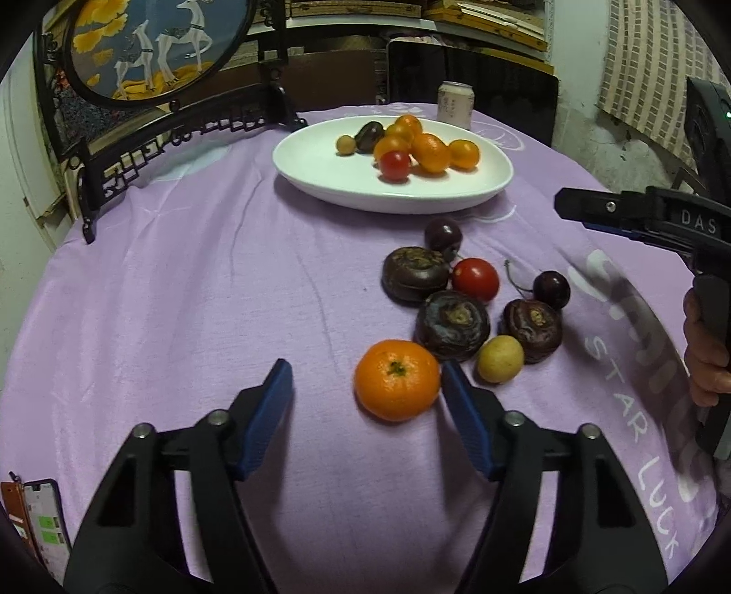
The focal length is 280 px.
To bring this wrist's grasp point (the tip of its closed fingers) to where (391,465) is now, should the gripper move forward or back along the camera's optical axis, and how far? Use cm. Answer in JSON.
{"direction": "back", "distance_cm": 2.3}

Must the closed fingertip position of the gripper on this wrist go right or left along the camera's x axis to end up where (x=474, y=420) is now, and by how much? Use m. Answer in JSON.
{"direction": "right", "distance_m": 0.035}

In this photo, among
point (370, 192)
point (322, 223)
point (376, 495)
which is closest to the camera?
point (376, 495)

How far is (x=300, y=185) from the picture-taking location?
212mm

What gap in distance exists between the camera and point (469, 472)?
0.337 feet

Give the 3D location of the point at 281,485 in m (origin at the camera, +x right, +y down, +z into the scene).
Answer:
(-0.038, 0.087, 0.099)

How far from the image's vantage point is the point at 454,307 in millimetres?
143

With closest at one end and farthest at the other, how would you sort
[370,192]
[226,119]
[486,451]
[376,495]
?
[486,451] < [376,495] < [370,192] < [226,119]

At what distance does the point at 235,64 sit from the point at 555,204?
119.9 cm

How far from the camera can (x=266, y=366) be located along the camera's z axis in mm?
139

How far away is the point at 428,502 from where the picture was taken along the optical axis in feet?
0.310

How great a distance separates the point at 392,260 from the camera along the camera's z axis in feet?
0.542

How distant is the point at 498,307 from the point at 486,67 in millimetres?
1660

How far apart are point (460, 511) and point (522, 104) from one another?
5.002 feet

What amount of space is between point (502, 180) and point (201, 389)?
293 millimetres

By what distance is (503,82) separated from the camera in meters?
1.024

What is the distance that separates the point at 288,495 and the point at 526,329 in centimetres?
14.5

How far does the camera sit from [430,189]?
0.255 meters

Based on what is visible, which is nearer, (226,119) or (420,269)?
(420,269)

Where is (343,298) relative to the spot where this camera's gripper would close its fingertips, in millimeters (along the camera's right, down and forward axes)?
(-13, -30, 41)

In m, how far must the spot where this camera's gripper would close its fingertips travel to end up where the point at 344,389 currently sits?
0.018

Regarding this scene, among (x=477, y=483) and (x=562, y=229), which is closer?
(x=477, y=483)

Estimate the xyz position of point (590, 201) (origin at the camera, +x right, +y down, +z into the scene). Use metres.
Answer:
(0.121, -0.047, 0.110)

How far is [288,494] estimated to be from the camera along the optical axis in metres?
0.097

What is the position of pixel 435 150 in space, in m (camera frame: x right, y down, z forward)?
(0.068, -0.135, 0.243)

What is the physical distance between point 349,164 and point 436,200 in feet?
0.469

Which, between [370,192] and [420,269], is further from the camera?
[370,192]
